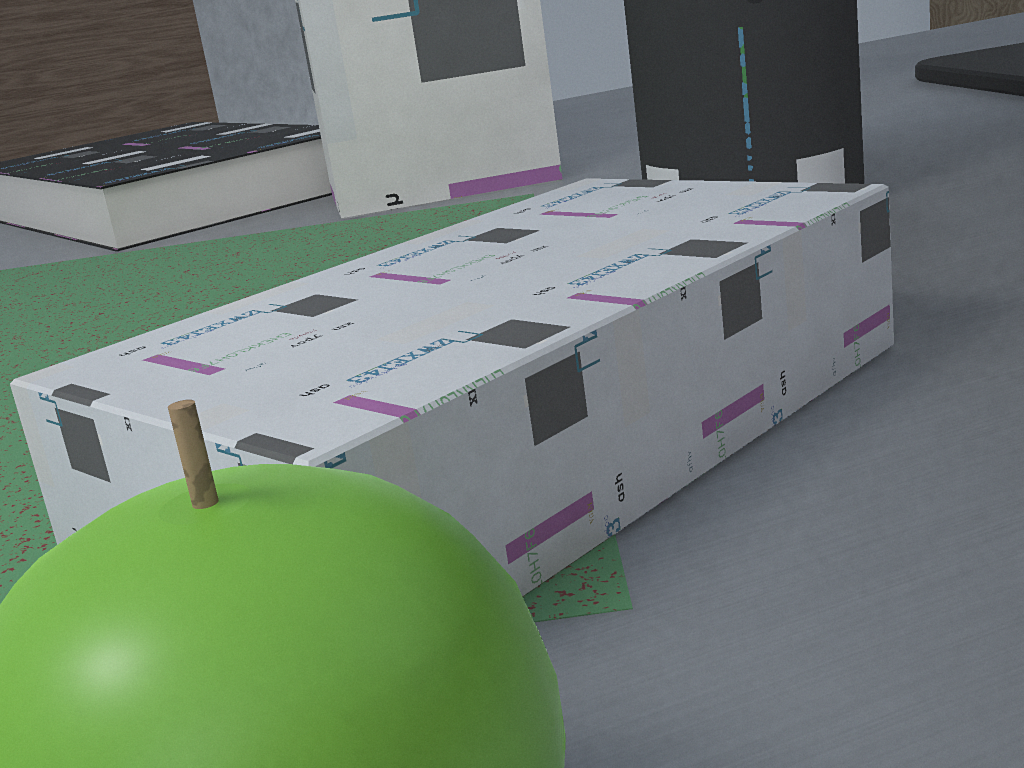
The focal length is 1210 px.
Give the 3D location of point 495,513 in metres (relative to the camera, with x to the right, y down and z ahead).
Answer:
(-0.003, 0.021, 0.194)

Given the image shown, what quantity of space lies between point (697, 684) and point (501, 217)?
159mm

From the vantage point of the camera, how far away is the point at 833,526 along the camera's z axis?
212 mm

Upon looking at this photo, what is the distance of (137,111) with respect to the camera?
84.87 inches

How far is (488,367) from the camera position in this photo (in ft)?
0.635

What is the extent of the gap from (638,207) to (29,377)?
0.145 m

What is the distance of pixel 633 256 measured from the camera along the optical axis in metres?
0.248

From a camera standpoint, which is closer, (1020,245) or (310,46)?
(1020,245)

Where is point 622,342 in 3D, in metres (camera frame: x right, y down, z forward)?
(0.020, -0.007, 0.213)

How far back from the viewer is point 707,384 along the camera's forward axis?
0.235 meters

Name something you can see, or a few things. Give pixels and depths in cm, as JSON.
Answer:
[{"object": "box", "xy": [502, 361], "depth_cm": 19.5}]

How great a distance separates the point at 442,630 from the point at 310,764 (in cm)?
1.7

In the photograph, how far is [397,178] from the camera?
21.70 inches

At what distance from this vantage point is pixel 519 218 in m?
0.300

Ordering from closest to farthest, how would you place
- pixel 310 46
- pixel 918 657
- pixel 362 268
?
pixel 918 657 < pixel 362 268 < pixel 310 46

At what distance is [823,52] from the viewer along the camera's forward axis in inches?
16.01

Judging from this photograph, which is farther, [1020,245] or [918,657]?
[1020,245]

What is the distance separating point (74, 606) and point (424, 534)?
3.2 cm
